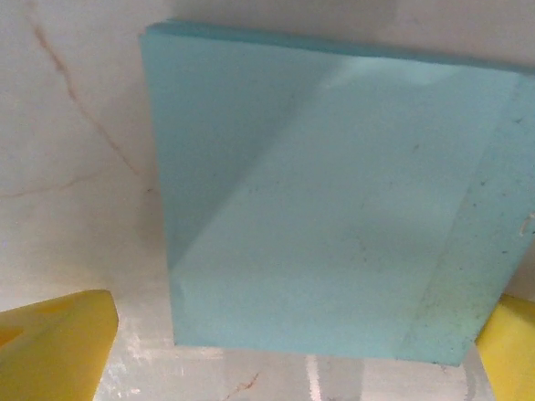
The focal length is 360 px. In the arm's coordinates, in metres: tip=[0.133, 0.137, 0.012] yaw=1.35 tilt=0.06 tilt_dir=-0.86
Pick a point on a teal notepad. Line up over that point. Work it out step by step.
Teal notepad: at (346, 200)
Going straight down, the gripper lands at: (295, 310)
Offset right in the image: about 0.010 m
Offset up in the image: about 0.037 m
Image right, in the arm's axes = (cos(yaw), sin(yaw)) = (cos(1.35), sin(1.35)) = (0.219, 0.976)
Image up, in the arm's axes = (-sin(yaw), cos(yaw)) = (-0.976, 0.219)
Move = offset right * image right + offset up * image up = 0.010 * (0.219, 0.976) + 0.037 * (-0.976, 0.219) = (-0.034, 0.018) m
Target = tip + move = (0.133, 0.137) + (-0.034, 0.018) = (0.099, 0.155) m
Distance to move = sqrt((-0.034)^2 + 0.018^2) = 0.038 m
Lined up before moving (within 0.02 m)? 0.038 >= 0.02, so no
